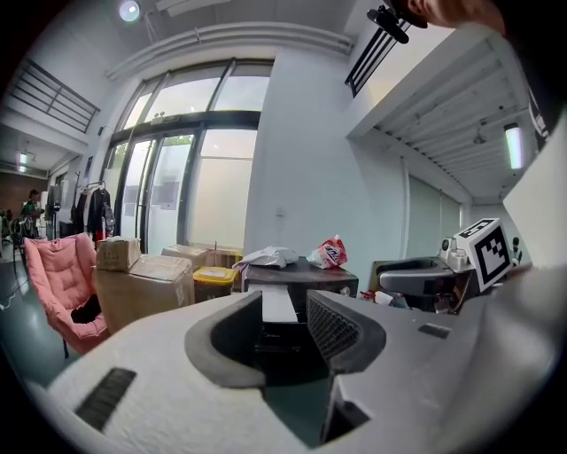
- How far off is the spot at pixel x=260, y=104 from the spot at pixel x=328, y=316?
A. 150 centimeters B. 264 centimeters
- B
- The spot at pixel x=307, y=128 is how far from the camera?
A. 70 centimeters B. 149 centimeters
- B
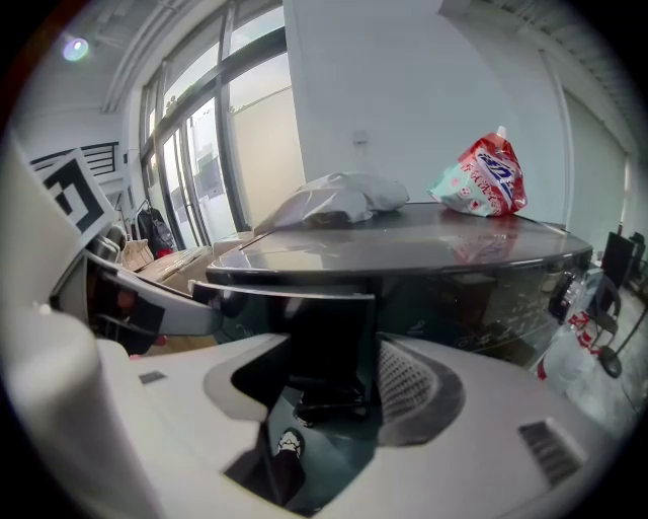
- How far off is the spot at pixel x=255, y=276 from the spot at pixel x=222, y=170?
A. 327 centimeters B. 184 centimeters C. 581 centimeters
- B
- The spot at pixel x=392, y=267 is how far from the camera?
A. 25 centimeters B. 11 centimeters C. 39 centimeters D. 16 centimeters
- B
